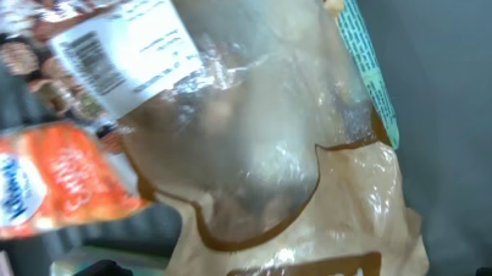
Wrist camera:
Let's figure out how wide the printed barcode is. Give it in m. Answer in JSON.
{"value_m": 0.012}

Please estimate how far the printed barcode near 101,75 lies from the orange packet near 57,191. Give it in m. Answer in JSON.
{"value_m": 0.072}

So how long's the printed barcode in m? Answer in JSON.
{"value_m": 0.023}

